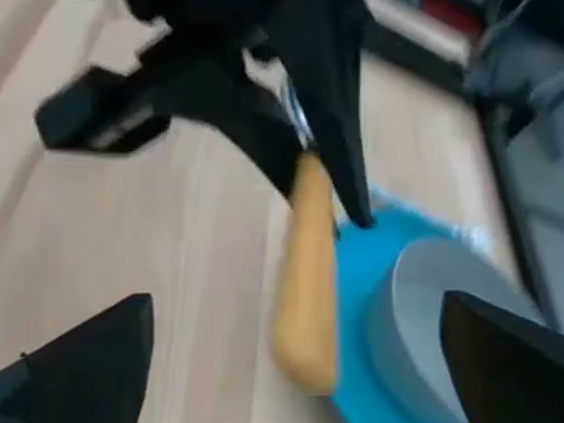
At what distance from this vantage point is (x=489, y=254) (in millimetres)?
569

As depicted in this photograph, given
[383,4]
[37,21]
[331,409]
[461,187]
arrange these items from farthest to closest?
[383,4]
[461,187]
[37,21]
[331,409]

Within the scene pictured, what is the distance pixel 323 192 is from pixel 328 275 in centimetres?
4.4

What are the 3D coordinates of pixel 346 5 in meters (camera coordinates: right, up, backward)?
(0.019, 0.062, -0.160)

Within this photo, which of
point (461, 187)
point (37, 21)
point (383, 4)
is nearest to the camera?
point (37, 21)

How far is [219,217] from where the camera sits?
0.415m

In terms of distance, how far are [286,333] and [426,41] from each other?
75.7 cm

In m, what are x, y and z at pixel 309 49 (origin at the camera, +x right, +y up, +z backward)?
(0.008, 0.050, -0.161)

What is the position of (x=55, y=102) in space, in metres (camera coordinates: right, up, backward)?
(-0.085, 0.041, -0.190)

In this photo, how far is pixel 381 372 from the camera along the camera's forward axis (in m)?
0.382

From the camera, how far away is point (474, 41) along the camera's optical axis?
2.732 m

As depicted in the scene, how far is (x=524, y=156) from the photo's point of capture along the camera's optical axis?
2717 mm

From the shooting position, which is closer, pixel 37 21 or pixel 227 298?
pixel 227 298

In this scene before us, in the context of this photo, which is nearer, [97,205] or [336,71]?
[336,71]

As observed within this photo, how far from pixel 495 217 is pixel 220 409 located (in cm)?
42.3

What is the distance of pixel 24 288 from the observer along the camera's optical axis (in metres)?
0.306

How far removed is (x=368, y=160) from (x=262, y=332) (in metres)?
0.255

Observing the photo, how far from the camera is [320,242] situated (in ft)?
0.407

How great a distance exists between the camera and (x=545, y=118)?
9.915ft

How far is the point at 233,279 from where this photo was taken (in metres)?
0.388

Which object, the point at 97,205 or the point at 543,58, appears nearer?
the point at 97,205

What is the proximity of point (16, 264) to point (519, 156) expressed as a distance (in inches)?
108.64

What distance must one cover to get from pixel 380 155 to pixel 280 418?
323 mm
